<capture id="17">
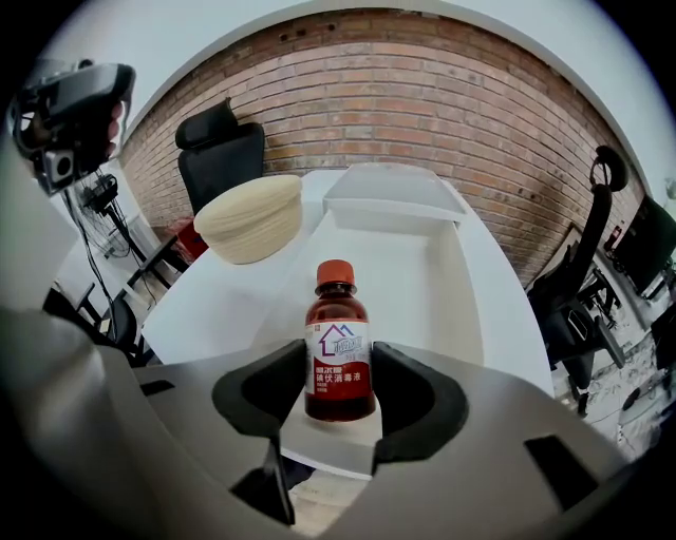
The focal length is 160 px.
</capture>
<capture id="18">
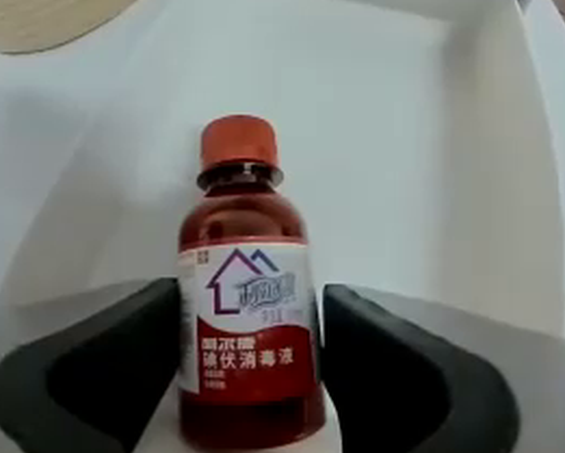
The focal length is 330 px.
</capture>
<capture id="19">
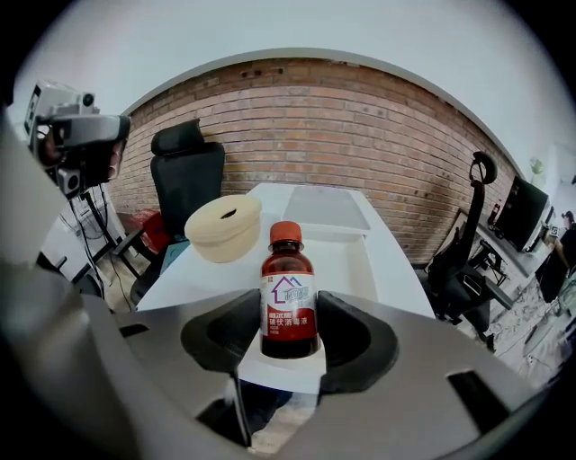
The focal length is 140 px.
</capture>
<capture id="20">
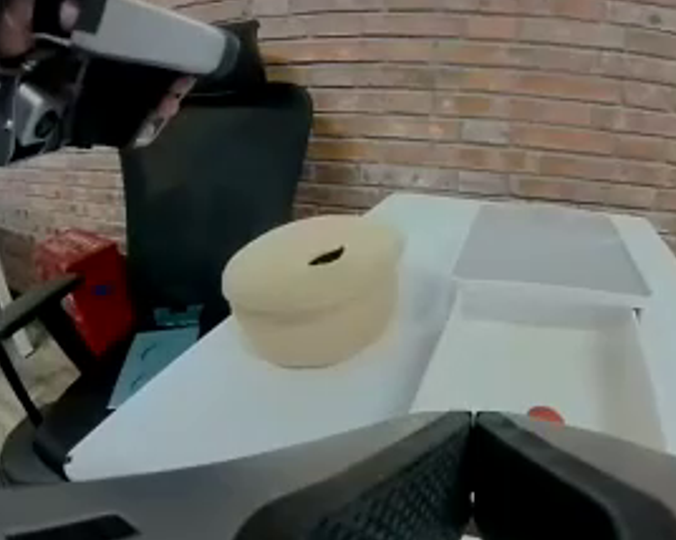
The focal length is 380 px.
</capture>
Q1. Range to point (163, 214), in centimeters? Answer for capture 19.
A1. 71.0

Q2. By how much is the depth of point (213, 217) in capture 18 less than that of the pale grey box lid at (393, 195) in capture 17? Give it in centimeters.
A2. 10.8

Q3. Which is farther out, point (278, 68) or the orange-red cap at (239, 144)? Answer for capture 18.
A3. point (278, 68)

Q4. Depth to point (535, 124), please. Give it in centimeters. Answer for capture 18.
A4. 11.1

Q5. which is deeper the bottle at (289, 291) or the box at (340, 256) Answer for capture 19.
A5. box

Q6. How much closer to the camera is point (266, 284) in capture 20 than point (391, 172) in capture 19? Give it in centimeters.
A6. 30.9

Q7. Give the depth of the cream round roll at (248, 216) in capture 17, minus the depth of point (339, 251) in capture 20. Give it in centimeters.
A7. -24.2

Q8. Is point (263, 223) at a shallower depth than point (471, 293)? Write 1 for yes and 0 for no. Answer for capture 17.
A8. 0

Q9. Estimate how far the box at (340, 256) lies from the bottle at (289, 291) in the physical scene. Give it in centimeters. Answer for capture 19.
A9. 23.1

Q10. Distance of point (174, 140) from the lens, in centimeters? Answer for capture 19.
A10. 54.1

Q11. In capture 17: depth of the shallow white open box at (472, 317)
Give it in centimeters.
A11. 9.9

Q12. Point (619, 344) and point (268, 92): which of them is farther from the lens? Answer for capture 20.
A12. point (268, 92)

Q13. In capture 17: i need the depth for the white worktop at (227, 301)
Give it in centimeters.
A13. 19.8

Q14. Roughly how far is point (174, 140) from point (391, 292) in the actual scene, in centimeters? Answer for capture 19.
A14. 109.0

